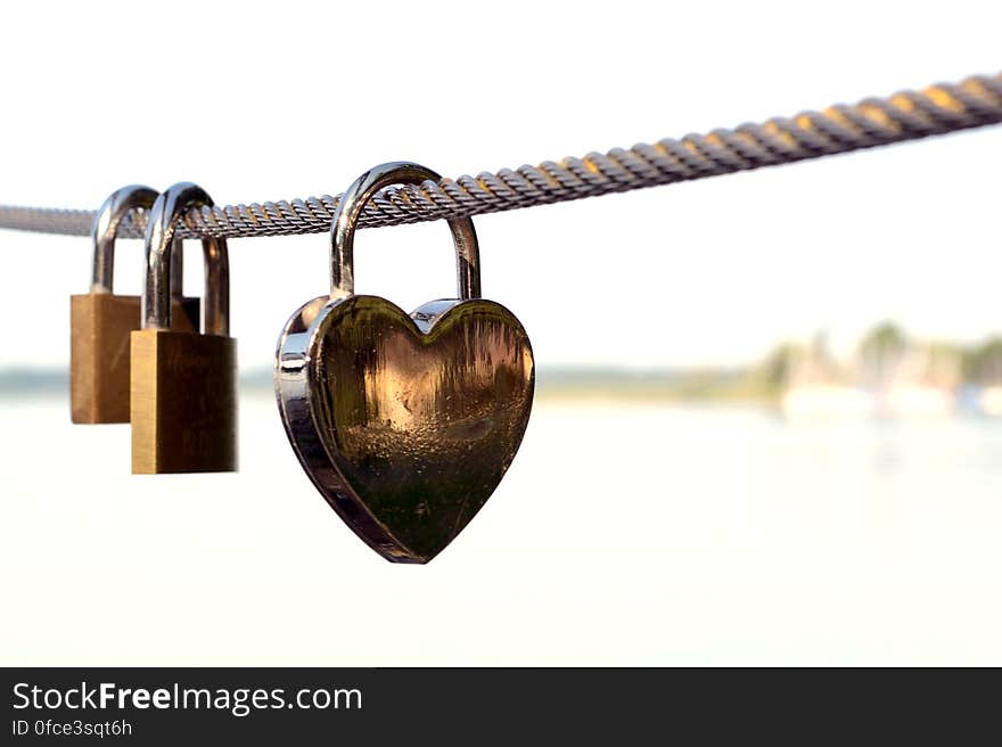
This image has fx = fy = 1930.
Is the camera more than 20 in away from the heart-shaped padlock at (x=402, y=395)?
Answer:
No
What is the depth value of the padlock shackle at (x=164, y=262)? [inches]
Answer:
The padlock shackle at (x=164, y=262) sits about 16.4 in away.
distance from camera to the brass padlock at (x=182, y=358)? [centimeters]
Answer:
41.3 cm, roughly.
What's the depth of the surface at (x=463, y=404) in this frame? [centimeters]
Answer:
Estimated at 37.9 cm.
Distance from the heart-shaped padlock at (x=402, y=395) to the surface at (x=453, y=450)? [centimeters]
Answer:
Straight line: 1.7 cm.
